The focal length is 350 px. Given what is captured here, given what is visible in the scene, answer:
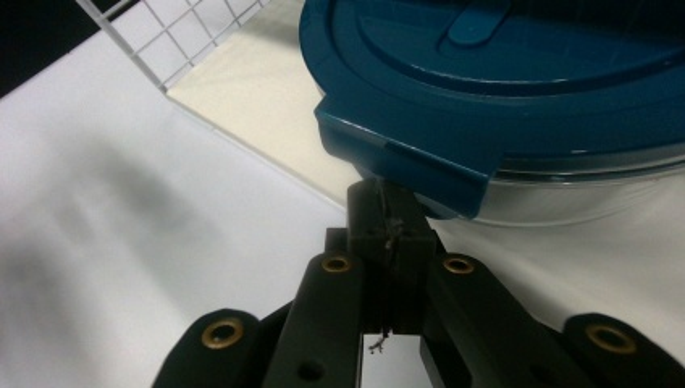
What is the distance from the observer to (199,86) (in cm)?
24.6

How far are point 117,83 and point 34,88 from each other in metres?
0.11

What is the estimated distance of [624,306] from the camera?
0.11 metres

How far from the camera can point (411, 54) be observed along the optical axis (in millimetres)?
104

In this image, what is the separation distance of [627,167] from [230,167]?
0.625ft

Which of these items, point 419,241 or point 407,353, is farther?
point 407,353

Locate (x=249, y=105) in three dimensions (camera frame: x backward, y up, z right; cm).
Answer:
(-21.8, 5.5, -5.7)

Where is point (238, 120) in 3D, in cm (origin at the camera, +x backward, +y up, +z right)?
(-21.4, 4.5, -6.3)

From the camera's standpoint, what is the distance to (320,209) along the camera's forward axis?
180mm

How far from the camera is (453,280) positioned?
0.07m

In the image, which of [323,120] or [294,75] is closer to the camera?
[323,120]

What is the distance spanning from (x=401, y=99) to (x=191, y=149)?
18.0 cm

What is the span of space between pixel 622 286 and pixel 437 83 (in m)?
0.09

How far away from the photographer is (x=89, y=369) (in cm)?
16.6

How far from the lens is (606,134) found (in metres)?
0.07

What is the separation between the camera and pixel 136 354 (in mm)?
163

